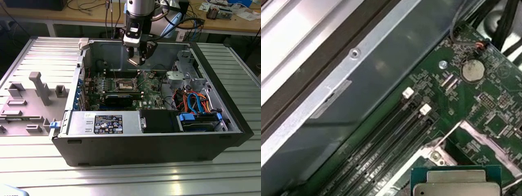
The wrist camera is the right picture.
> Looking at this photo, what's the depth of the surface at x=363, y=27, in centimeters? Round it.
14
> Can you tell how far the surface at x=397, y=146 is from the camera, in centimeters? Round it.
28
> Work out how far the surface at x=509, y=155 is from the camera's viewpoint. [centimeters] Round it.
27
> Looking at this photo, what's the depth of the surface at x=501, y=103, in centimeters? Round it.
27
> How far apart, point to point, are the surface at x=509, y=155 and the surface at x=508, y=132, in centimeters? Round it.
2
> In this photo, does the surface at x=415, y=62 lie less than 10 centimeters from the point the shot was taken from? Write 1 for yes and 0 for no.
0
